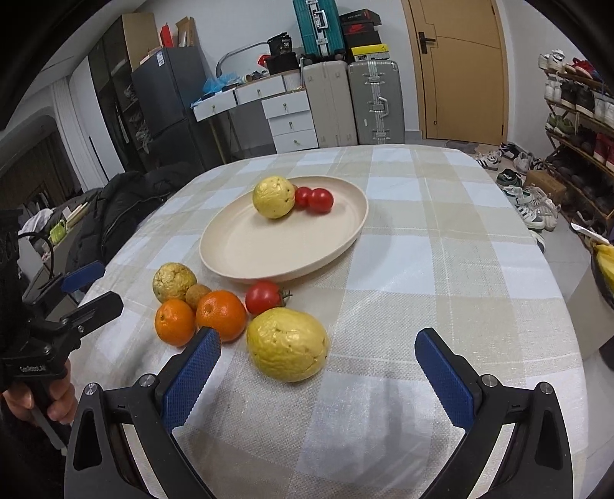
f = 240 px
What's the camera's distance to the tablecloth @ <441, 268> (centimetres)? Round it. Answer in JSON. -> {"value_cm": 21}
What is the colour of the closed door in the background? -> Light brown.
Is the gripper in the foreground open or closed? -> It is open.
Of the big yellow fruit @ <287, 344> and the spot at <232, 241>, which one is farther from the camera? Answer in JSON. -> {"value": "spot at <232, 241>"}
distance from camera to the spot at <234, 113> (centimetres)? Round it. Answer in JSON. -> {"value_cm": 231}
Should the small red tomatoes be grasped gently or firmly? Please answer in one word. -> Gently
